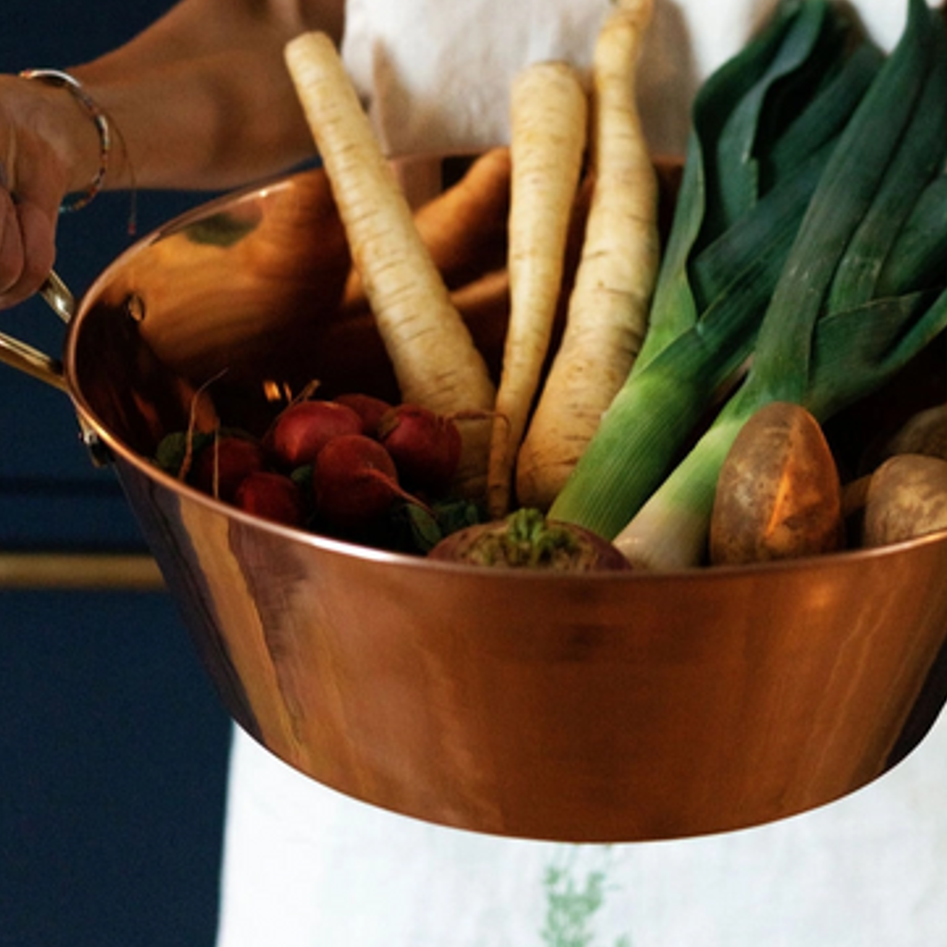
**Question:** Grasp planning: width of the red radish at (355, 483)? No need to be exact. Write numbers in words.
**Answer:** three centimetres

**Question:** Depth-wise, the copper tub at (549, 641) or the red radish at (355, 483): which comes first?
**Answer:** the copper tub

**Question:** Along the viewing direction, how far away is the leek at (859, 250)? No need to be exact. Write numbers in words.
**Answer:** eighty-seven centimetres

